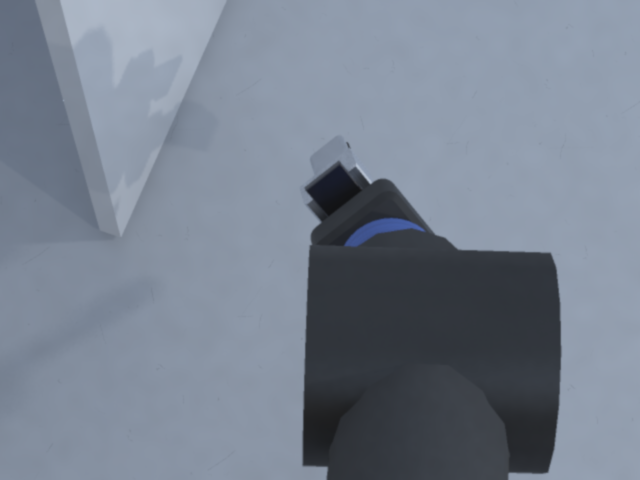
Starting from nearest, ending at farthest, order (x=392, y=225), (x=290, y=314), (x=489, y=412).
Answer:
(x=489, y=412)
(x=392, y=225)
(x=290, y=314)

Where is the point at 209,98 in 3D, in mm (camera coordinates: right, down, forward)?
(-71, -90, 1127)

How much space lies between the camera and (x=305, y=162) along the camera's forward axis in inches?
43.70

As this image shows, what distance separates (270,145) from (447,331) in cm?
43.0

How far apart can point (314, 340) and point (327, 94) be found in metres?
0.447

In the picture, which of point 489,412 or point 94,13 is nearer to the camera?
point 489,412

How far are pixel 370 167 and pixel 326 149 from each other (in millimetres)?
135

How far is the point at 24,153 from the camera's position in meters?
1.111

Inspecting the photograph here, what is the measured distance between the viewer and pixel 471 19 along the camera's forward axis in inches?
45.27

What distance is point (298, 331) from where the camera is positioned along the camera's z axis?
1067 millimetres

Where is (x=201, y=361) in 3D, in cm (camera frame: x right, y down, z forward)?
(-7.1, 7.3, 105.9)

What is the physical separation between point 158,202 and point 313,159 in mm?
156

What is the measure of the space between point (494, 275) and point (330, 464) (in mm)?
102

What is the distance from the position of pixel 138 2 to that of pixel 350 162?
15.6 centimetres

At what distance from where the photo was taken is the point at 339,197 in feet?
2.889

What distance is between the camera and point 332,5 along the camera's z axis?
1153 mm

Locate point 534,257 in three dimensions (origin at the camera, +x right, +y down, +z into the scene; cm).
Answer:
(9.0, 0.7, 73.6)

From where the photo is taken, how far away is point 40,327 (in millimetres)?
1067

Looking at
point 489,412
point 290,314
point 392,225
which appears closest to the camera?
point 489,412

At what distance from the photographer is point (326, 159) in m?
0.962

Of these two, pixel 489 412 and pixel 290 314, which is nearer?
pixel 489 412

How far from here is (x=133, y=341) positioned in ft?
3.490

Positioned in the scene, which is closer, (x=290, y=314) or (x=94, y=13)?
(x=94, y=13)
